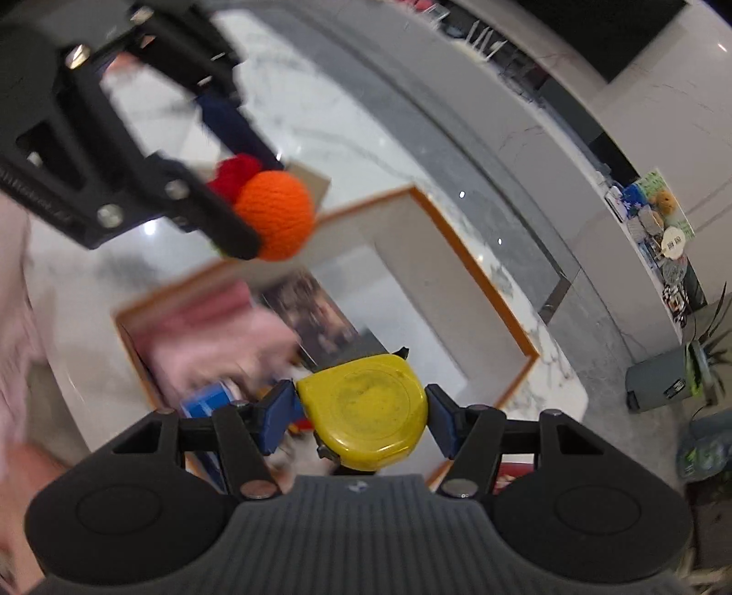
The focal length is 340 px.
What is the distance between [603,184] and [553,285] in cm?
59.3

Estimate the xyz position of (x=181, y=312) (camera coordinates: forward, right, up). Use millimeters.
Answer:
(222, -129, -4)

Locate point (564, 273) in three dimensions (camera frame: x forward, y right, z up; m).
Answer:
(1.299, 0.884, 0.145)

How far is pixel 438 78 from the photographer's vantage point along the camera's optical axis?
1.40 meters

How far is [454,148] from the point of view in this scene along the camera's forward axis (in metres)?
1.32

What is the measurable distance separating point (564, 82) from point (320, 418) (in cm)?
181.4

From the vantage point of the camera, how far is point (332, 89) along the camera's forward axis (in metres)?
0.53

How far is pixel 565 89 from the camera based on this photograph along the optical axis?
1191mm

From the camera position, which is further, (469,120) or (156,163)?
(469,120)

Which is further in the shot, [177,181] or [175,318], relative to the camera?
[175,318]

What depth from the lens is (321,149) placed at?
0.45 meters

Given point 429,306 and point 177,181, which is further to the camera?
point 429,306

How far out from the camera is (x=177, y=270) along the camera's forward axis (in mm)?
310

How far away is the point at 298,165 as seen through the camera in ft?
1.20

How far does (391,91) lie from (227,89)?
1.51m

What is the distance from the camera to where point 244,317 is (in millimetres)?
249

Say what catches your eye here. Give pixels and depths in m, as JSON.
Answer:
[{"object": "box", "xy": [458, 246], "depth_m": 0.318}, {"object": "yellow tape measure", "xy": [366, 407], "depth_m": 0.122}, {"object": "toy", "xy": [275, 213], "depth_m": 0.146}]

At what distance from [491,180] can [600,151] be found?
2.129ft
